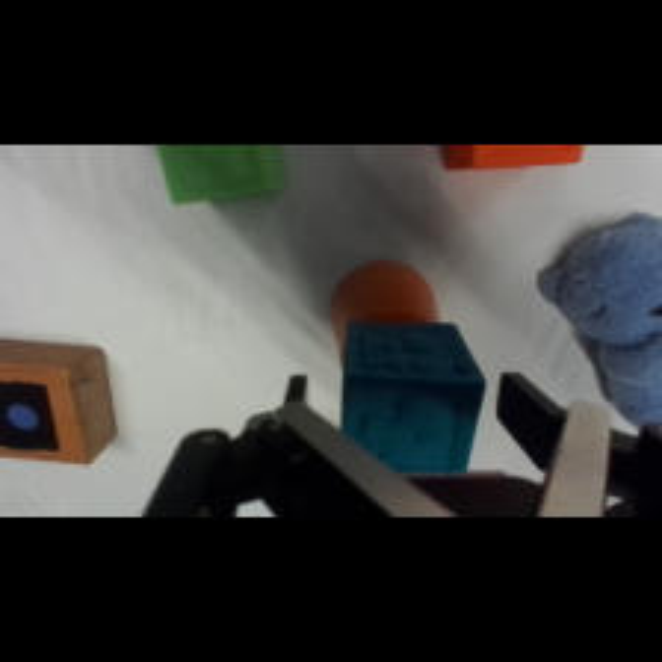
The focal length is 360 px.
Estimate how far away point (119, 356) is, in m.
0.29
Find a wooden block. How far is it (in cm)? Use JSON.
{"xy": [57, 403], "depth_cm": 26.2}
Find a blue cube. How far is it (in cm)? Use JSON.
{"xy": [412, 397], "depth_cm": 13.0}
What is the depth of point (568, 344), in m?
0.27
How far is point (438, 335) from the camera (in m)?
0.16
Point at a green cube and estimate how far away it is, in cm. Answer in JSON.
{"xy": [193, 172], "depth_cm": 18.5}
